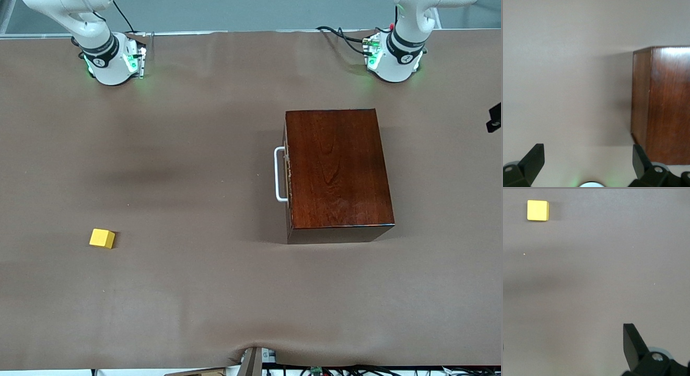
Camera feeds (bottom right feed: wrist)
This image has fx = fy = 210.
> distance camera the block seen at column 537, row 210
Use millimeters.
520 mm.
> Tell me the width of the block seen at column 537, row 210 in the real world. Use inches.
2 in.
